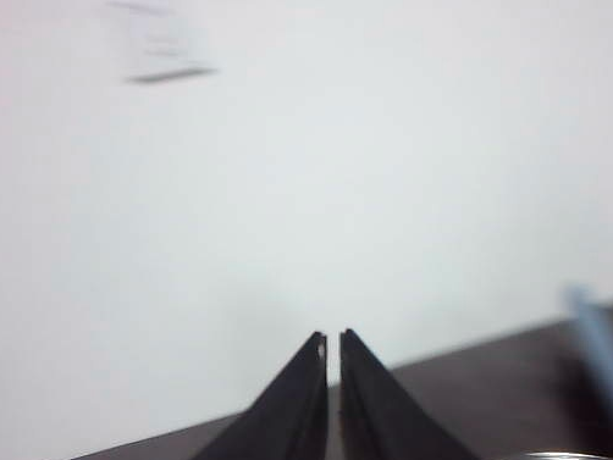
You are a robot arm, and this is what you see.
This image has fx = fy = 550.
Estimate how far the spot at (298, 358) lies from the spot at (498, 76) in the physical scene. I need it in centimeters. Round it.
About 79 cm

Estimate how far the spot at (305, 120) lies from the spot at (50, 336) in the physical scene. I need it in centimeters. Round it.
About 43 cm

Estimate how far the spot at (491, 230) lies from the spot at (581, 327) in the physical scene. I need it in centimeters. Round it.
About 29 cm

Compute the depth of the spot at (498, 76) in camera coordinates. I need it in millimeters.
About 786 mm

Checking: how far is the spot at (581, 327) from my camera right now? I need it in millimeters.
About 566 mm

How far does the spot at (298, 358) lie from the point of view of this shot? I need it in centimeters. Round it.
About 9 cm

